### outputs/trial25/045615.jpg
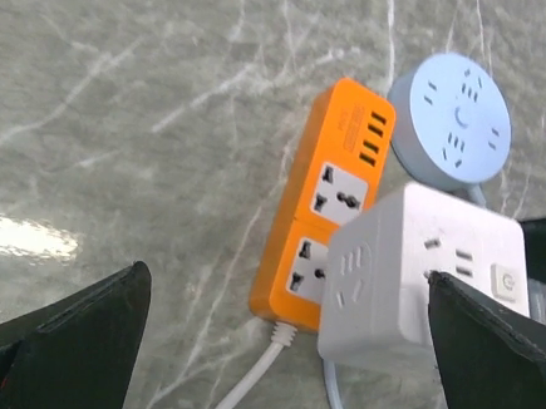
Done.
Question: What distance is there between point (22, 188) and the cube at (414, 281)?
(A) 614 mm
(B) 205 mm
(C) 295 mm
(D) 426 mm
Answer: (B) 205 mm

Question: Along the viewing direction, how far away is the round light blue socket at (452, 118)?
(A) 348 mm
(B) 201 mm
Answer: (A) 348 mm

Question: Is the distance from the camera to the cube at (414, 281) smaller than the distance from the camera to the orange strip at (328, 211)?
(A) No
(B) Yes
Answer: (B) Yes

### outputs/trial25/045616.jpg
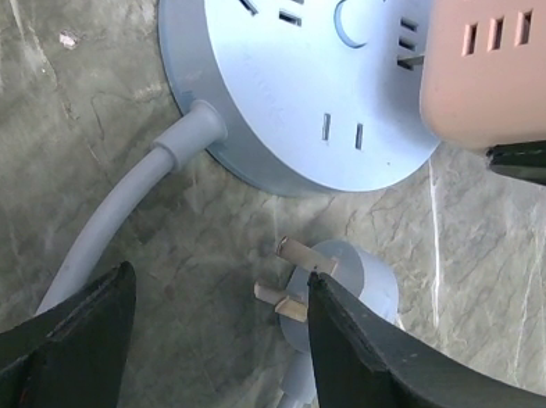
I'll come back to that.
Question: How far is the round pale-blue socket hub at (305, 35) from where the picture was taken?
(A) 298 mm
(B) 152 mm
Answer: (B) 152 mm

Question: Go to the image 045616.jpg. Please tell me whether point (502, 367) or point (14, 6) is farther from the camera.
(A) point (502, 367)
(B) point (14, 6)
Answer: (A) point (502, 367)

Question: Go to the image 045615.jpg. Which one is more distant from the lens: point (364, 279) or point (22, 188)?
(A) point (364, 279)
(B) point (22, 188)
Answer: (B) point (22, 188)

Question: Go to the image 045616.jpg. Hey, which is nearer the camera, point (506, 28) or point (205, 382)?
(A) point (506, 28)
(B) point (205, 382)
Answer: (A) point (506, 28)

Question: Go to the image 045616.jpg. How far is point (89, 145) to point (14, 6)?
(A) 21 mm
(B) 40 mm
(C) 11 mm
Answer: (B) 40 mm

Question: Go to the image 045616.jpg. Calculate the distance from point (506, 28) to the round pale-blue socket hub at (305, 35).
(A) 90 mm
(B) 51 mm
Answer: (B) 51 mm

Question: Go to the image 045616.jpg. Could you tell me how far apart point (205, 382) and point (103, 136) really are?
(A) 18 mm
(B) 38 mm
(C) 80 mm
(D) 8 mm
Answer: (C) 80 mm

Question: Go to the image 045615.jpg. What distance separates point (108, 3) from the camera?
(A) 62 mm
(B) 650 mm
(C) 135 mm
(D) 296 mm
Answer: (D) 296 mm

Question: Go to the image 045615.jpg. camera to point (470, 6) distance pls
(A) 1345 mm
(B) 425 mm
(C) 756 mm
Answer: (B) 425 mm

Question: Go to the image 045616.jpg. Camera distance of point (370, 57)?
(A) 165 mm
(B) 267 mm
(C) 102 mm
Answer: (A) 165 mm

